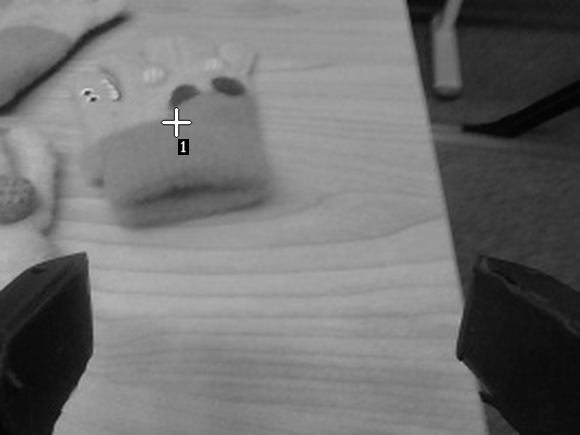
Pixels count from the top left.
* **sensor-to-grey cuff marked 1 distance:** 7.0 in
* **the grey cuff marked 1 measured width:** 2.3 in
